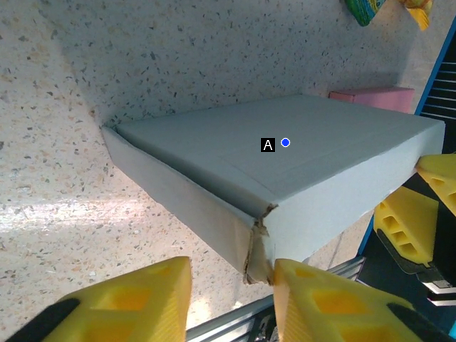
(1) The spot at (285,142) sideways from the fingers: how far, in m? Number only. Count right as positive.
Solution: 0.027
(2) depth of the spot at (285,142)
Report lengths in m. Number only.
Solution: 0.143
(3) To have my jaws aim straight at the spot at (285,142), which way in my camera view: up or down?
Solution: up
